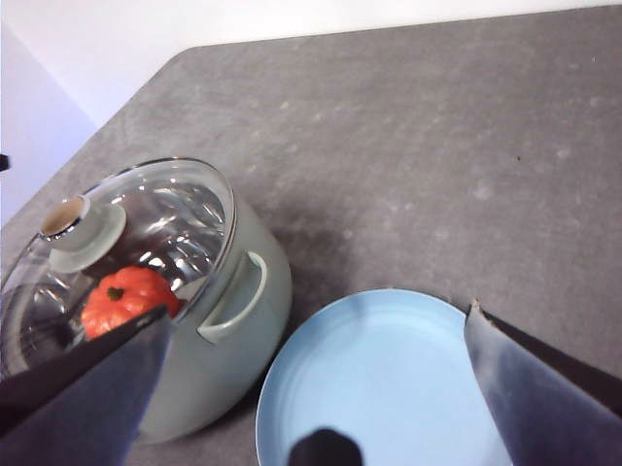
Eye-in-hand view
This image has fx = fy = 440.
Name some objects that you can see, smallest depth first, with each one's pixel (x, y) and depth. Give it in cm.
light blue plate: [388, 371]; 36.8 cm
glass pot lid: [173, 217]; 45.7 cm

